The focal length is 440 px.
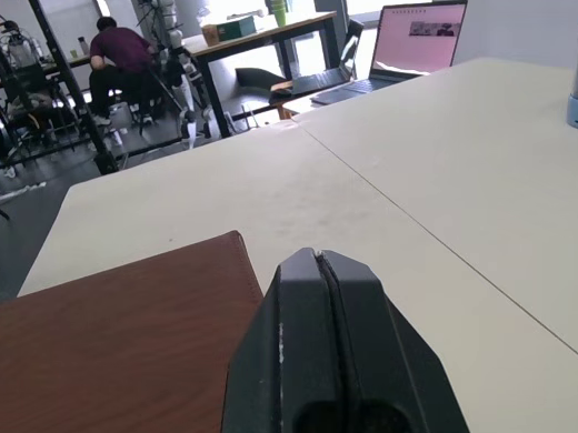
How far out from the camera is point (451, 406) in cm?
6.1

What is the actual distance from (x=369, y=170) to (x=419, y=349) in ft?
1.52

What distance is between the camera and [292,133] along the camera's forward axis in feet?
2.33

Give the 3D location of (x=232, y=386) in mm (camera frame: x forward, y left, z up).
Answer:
(64, 8, -26)

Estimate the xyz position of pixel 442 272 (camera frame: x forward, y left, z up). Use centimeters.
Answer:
(32.5, -11.5, -4.2)

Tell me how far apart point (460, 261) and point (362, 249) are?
8.1 centimetres

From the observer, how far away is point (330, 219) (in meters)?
0.43

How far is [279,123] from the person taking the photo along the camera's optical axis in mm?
781

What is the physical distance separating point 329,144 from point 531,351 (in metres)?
0.42

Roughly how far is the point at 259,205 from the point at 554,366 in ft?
1.10

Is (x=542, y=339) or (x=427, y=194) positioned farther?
(x=427, y=194)

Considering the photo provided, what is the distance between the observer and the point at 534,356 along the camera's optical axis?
0.796 feet

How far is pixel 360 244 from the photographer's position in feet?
1.25

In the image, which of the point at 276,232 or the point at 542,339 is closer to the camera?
the point at 542,339

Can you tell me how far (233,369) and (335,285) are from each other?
0.073 ft

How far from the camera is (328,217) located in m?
0.44

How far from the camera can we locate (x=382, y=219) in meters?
0.41

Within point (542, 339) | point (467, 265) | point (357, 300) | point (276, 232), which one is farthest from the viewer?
point (276, 232)

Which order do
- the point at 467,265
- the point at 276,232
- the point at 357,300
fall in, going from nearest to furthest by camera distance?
the point at 357,300, the point at 467,265, the point at 276,232

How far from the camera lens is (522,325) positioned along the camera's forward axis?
10.40 inches

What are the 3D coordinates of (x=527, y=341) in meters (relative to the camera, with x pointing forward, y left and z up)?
(0.253, -0.140, -0.074)
